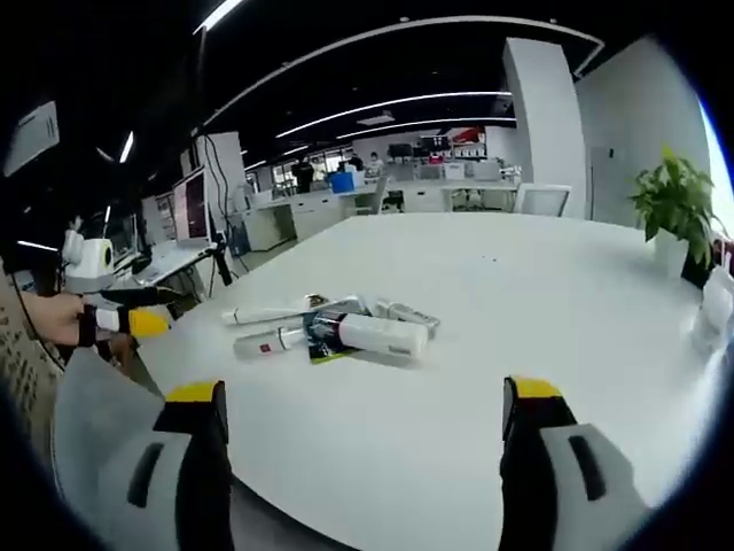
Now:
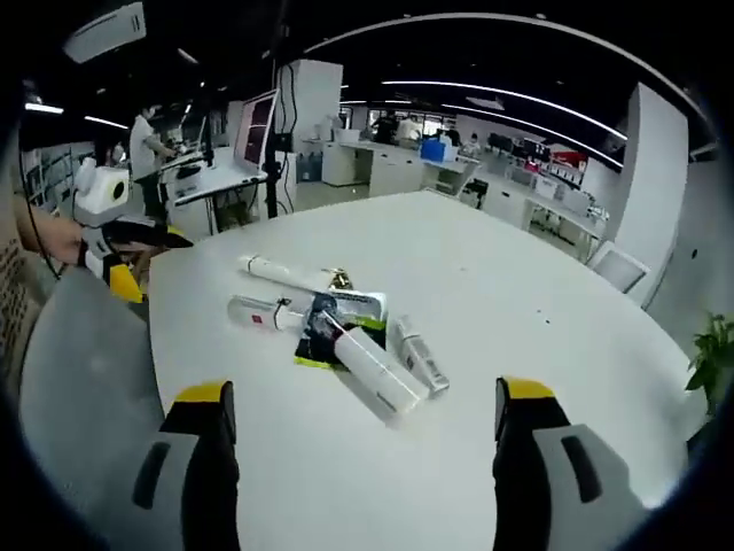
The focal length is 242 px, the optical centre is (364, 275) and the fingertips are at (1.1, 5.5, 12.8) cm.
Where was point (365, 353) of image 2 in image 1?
[365, 328]
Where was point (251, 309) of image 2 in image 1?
[257, 339]
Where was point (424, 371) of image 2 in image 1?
[415, 319]
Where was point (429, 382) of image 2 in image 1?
[423, 323]
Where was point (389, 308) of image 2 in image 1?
[365, 300]
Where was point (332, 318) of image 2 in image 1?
[325, 319]
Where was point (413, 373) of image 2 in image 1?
[408, 322]
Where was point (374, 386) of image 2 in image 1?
[385, 343]
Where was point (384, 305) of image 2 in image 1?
[361, 301]
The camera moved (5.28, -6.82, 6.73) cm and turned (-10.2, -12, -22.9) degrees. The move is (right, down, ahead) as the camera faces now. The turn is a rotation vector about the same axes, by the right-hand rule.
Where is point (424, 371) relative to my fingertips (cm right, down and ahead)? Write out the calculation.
Same point in image 1: (415, 319)
Lens distortion: too large to triangulate
Depth by eye ≈ 26.2 cm
Right of the camera ≈ 7.1 cm
Down from the camera ≈ 11.2 cm
From the fingertips = (right, down, depth) - fingertips = (7.1, 11.2, 26.2) - (1.1, 5.5, 12.8) = (6.0, 5.7, 13.4) cm
If I closed now, would that point be between the fingertips? no
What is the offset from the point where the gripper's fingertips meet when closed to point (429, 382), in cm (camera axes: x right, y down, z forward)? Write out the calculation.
Same point in image 1: (423, 323)
Lens distortion: too large to triangulate
Depth by eye ≈ 25.2 cm
Right of the camera ≈ 7.5 cm
Down from the camera ≈ 12.3 cm
From the fingertips = (right, down, depth) - fingertips = (7.5, 12.3, 25.2) - (1.1, 5.5, 12.8) = (6.4, 6.8, 12.4) cm
If I closed now, would that point be between the fingertips? no
